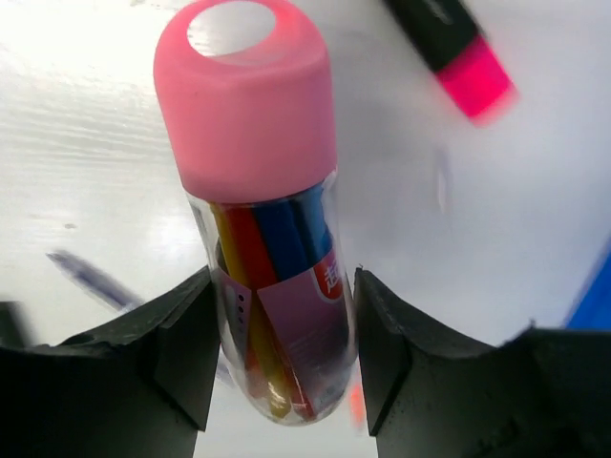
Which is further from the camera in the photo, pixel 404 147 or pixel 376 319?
pixel 404 147

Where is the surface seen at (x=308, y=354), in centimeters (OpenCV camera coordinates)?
(0.1, 4.1, 12.5)

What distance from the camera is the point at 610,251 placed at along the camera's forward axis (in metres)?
0.256

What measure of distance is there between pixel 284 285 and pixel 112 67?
5.08 inches

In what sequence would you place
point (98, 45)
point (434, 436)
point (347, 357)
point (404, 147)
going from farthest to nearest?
point (404, 147)
point (98, 45)
point (347, 357)
point (434, 436)

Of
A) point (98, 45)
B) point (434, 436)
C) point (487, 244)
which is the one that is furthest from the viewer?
point (487, 244)

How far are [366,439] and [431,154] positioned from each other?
0.234 m

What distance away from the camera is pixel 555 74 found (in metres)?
0.198

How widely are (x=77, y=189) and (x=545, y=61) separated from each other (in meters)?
0.247

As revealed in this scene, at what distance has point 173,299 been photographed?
0.104 m

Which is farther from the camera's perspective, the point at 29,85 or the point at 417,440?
the point at 29,85

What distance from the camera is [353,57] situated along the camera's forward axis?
0.584 ft

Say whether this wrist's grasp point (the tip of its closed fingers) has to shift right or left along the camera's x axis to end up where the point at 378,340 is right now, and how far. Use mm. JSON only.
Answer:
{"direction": "right", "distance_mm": 25}

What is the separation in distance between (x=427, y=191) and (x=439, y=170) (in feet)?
0.044

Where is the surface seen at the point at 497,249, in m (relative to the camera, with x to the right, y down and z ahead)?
(0.124, 0.011, 0.241)

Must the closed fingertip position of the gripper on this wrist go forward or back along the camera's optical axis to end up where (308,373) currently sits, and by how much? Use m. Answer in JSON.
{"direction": "back", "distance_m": 0.021}

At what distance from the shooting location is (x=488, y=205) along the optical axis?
0.740ft

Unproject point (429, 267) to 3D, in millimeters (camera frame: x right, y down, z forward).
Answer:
(79, 22, 239)

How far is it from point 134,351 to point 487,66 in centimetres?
18.8

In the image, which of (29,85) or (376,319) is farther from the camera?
(29,85)

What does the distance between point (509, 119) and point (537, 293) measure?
13.2 cm

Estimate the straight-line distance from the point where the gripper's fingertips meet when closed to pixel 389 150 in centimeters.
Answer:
9.4

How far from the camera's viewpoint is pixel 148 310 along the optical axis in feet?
0.312

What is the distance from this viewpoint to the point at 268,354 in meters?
0.123

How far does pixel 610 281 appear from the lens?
25.4cm

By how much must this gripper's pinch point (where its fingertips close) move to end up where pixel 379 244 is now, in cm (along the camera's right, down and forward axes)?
(5.0, -0.9, 7.6)

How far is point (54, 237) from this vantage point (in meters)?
0.191
